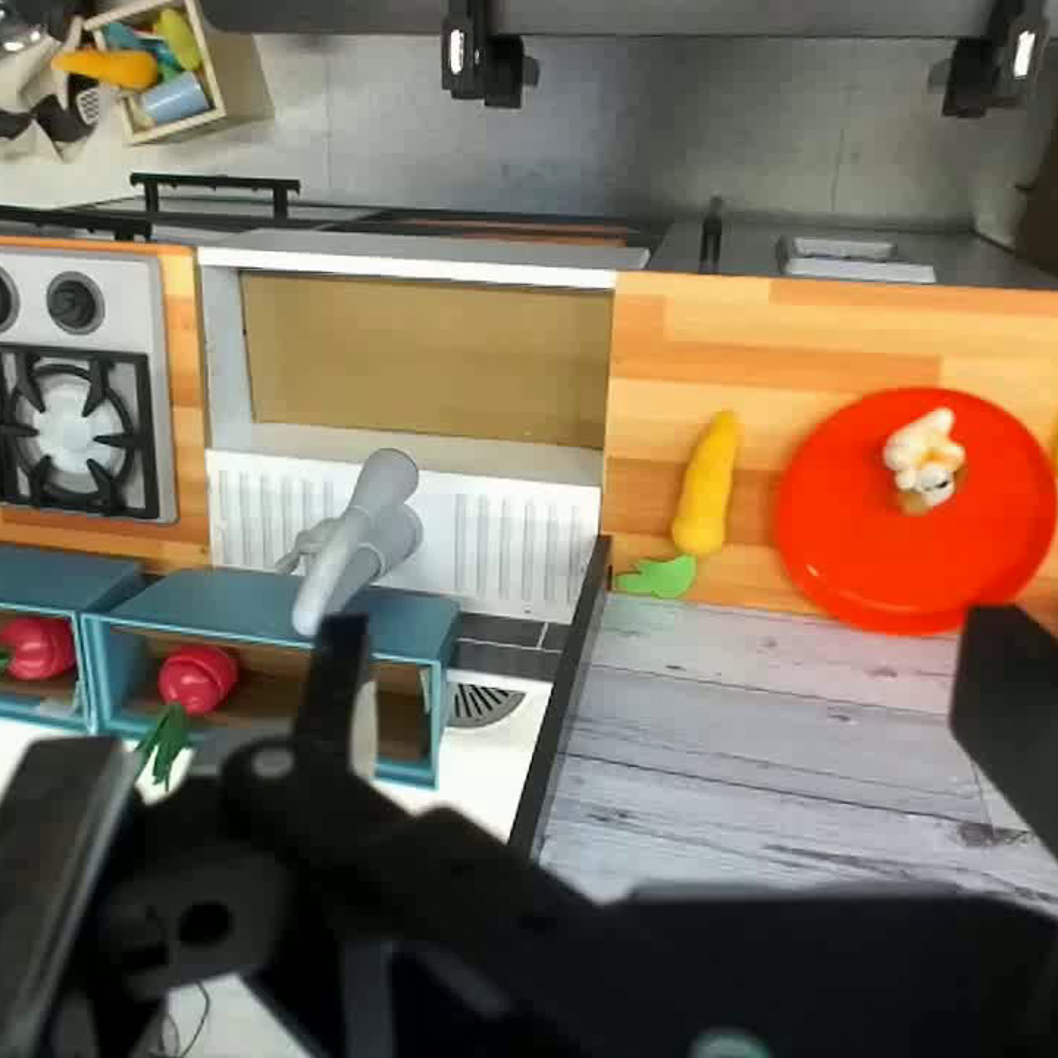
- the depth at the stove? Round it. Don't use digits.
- ninety-four centimetres
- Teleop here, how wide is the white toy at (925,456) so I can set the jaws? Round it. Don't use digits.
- five centimetres
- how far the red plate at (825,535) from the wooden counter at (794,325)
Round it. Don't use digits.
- fifteen centimetres
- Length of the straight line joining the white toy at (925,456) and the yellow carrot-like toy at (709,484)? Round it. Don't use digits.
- fifteen centimetres
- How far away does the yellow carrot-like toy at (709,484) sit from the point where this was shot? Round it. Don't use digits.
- seventy-eight centimetres
